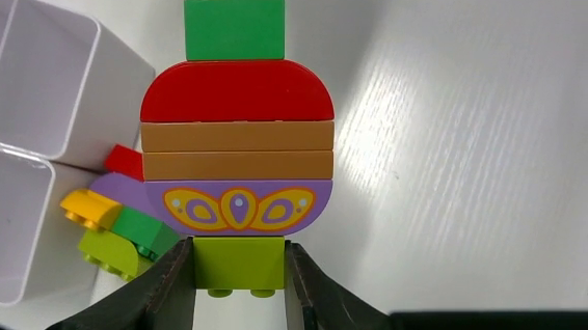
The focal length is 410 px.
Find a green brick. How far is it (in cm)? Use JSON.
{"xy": [233, 28], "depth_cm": 12.5}
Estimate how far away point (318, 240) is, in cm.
27.1
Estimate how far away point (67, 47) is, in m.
0.296
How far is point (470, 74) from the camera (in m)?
0.255
